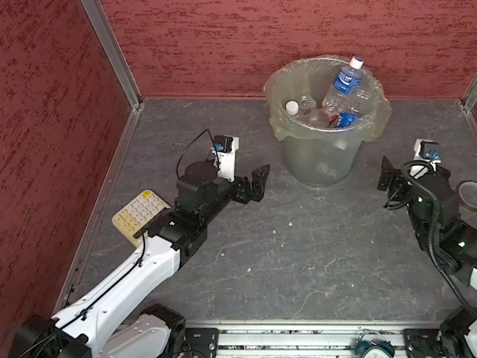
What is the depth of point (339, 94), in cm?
91.3
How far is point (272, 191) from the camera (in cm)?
101.0
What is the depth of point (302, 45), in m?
1.091
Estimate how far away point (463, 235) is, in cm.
58.4
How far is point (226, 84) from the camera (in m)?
1.229
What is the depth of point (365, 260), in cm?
88.5
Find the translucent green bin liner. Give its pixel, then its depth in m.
(323, 95), 0.972 m
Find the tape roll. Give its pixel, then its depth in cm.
(473, 195), 100.3 cm
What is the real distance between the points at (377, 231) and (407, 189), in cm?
28.9
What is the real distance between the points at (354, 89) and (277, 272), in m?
0.499
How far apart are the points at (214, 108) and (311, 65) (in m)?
0.429
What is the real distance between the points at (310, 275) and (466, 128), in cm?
72.5
